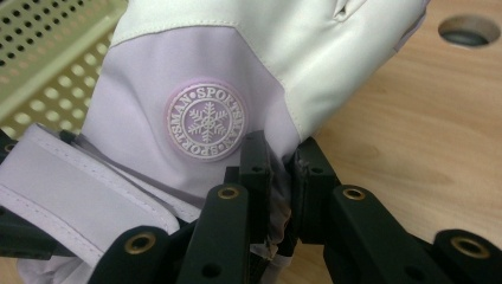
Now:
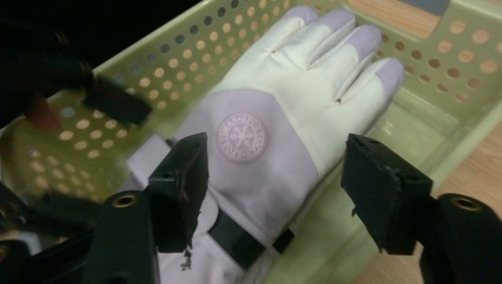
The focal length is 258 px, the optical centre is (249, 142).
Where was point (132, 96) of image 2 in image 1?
moved
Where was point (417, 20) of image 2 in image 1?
out of view
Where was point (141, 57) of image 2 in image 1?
out of view
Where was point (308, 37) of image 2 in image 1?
out of view
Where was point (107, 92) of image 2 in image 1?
out of view
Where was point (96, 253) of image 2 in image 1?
on the gripper
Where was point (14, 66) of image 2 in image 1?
out of view
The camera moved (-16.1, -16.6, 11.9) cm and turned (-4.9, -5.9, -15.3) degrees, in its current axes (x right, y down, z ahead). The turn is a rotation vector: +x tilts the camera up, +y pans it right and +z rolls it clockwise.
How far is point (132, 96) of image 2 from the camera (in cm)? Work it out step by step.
Match in image 1: it moved, so can't triangulate
Depth: about 16.7 cm
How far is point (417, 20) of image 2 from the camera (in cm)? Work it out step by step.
Match in image 1: out of view, so can't triangulate
Depth: about 27.3 cm
